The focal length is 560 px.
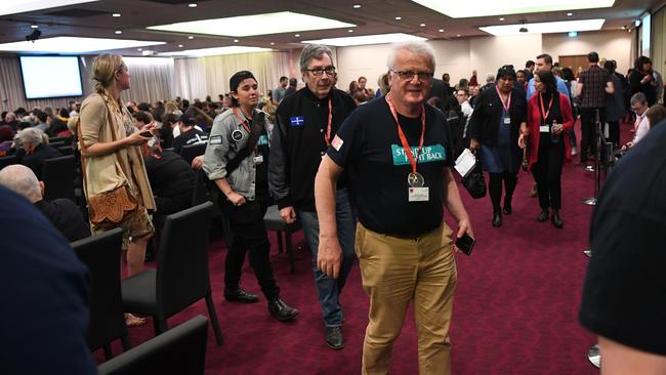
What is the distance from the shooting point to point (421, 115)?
82.0 inches

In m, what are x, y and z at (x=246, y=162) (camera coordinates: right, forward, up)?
(-0.49, 3.19, 0.14)

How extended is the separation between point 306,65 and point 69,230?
1385mm

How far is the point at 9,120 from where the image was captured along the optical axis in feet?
36.4

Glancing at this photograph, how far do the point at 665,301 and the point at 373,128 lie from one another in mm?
1428

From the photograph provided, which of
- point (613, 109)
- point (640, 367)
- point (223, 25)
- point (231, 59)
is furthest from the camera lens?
point (231, 59)

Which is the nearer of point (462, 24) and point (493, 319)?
point (493, 319)

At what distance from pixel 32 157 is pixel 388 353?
4.61 metres

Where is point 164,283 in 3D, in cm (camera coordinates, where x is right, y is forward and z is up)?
(-78, 260, -44)

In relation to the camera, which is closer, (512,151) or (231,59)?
(512,151)

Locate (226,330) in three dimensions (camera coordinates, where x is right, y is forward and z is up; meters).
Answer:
(-0.61, 3.26, -0.83)

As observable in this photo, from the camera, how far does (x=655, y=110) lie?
3.92 meters

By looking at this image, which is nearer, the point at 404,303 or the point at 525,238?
the point at 404,303

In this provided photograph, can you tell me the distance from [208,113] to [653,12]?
439 inches

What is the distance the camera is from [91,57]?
1925cm

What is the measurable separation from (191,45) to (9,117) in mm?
6768

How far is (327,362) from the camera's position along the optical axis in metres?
2.80

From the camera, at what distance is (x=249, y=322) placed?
335 centimetres

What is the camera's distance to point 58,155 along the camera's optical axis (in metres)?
5.71

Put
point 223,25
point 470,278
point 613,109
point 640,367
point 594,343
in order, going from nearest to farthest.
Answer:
point 640,367 < point 594,343 < point 470,278 < point 613,109 < point 223,25

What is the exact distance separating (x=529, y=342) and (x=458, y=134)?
5.04m

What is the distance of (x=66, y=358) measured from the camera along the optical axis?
0.62 meters

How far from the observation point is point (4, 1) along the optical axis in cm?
887
